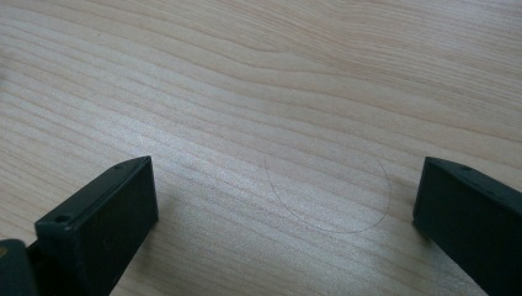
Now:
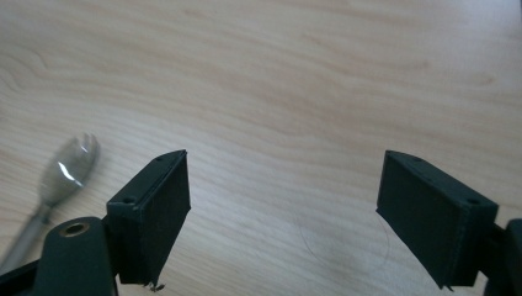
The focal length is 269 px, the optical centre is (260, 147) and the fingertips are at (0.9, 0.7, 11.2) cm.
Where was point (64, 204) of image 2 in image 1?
out of view
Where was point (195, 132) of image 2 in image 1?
[131, 46]
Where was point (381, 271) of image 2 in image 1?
[375, 230]
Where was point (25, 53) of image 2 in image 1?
out of view
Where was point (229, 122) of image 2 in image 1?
[179, 34]
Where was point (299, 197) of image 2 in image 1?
[269, 132]
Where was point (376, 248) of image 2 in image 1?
[371, 199]
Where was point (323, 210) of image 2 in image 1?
[300, 148]
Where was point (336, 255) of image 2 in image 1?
[315, 208]
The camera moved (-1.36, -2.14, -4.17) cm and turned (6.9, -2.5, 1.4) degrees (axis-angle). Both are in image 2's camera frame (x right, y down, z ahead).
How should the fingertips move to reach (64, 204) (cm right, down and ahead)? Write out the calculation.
Same point in image 1: out of view, so can't triangulate
Depth ~ 15.6 cm
Right of the camera = (x - centre x) * depth / focal length = (64 - 260) * 15.6 / 269 = -11.4 cm
Down from the camera = (y - centre y) * depth / focal length = (204 - 147) * 15.6 / 269 = 3.3 cm
Offset = (right, down, depth) - fingertips = (-11.4, 3.3, 15.6) - (0.9, 0.7, 11.2) = (-12.3, 2.6, 4.4) cm
Is that point where the fingertips would close? no
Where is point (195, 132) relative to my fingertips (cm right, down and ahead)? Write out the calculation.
Same point in image 1: (131, 46)
Lens distortion: small
Corrected for the turn = (131, 46) rotated by (-6.9, 2.5, -1.4) degrees = (148, 86)
Shift in x = 148 - 195 = -47 px
Pixels from centre = 148 - 260 = -112 px
Depth = (focal length * move right - pixels from centre * move ahead) / shift = (269 * (-1.36) - (-112) * (-4.17)) / (-47) = (-365.84 - 467.04) / (-47) = -832.88 / (-47) = 17.7 cm
Right of the camera = (x - centre x) * depth / focal length = (195 - 260) * 17.7 / 269 = -4.3 cm
Down from the camera = (y - centre y) * depth / focal length = (132 - 147) * 17.7 / 269 = -1.0 cm
Offset = (right, down, depth) - fingertips = (-4.3, -1.0, 17.7) - (0.9, 0.7, 11.2) = (-5.2, -1.7, 6.5) cm
Is that point where the fingertips would close? no
